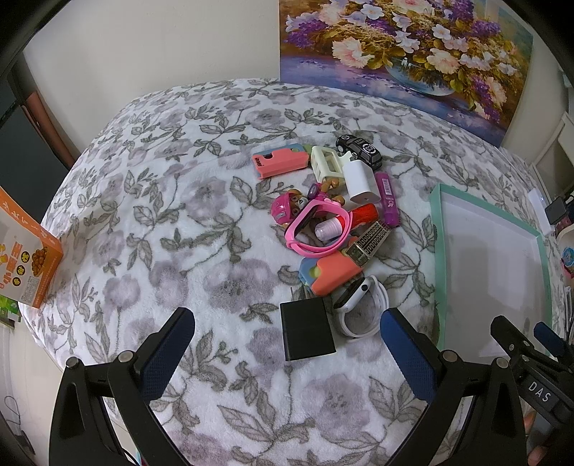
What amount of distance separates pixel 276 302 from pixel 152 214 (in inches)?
8.02

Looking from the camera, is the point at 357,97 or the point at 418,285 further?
the point at 357,97

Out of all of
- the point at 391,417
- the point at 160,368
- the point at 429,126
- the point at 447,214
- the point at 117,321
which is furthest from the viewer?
the point at 429,126

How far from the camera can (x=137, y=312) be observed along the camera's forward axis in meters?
0.203

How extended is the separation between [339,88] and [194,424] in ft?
2.004

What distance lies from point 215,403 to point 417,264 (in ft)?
0.852

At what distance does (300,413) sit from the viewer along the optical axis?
16.1 centimetres

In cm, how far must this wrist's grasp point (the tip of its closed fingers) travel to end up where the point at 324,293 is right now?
7.4

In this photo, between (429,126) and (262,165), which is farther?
(429,126)

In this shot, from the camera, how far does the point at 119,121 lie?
0.401 metres

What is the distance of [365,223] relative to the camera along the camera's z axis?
22.4 cm

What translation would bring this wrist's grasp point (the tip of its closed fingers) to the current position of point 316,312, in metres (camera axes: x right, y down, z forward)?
(0.026, 0.020, 0.048)

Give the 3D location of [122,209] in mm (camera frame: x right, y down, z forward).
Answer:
(-249, -55, 264)

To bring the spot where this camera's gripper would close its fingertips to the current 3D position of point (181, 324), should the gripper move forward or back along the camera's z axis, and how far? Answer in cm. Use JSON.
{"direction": "back", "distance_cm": 3.9}

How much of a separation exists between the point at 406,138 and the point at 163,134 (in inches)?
17.39

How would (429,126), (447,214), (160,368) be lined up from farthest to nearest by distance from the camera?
(429,126) > (447,214) > (160,368)

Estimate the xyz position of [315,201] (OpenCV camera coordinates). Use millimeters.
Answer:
(28, -42, 205)

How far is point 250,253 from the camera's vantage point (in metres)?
0.231

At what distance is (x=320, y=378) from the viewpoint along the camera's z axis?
17.6cm

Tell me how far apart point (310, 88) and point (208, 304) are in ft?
1.486

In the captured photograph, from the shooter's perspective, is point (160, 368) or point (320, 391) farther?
point (320, 391)

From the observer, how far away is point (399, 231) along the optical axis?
9.32 inches

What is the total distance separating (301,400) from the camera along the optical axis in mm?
167

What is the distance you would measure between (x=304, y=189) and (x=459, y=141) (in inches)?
15.13

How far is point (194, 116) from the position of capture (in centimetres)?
35.5

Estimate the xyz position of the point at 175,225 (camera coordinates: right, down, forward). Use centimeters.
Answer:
(-13.7, -2.6, 24.8)

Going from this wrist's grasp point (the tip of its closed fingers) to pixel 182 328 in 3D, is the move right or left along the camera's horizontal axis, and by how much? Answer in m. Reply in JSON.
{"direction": "left", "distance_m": 0.050}
